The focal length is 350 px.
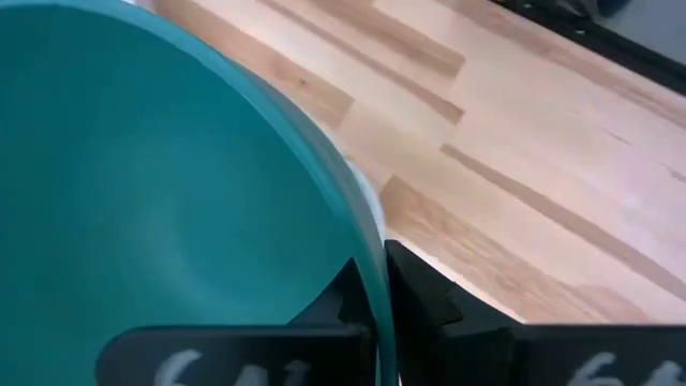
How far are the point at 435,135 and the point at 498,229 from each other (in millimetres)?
108

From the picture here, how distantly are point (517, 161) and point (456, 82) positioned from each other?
9.4cm

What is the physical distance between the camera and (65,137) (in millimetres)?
122

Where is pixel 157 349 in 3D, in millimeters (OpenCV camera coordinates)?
(-19, 16, 35)

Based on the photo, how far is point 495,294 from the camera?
0.33 meters

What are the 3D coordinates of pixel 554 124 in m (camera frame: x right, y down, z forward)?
(0.189, -0.065, 0.312)

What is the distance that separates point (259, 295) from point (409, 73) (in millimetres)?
275

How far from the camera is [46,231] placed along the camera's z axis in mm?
135

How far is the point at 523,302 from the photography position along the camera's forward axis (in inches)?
12.62

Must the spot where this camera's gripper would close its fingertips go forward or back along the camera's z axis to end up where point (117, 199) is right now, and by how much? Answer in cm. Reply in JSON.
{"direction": "forward", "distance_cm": 2.8}

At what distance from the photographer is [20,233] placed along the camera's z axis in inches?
5.20

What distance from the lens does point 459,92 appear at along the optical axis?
0.33 meters

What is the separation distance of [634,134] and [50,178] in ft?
1.31

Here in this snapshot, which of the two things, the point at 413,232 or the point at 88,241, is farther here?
the point at 413,232

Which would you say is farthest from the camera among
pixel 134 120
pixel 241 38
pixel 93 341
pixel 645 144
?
pixel 241 38

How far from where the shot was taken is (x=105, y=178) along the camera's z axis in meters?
0.13

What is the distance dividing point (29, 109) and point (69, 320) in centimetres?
8.4

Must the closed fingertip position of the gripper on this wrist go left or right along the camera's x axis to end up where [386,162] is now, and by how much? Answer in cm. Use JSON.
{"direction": "right", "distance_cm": 3.0}

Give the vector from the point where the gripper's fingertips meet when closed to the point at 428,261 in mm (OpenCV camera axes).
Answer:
(71, 45, 232)

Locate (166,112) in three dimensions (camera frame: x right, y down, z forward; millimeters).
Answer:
(-62, -29, 119)

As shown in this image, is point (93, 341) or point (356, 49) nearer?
point (93, 341)

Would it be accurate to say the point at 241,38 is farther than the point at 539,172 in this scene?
Yes

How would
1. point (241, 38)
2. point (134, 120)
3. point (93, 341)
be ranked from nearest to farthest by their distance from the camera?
point (134, 120), point (93, 341), point (241, 38)

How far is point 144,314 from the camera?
0.482ft

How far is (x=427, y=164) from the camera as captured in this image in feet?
1.12

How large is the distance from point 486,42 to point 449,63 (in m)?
0.04

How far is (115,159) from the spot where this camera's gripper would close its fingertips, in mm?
105
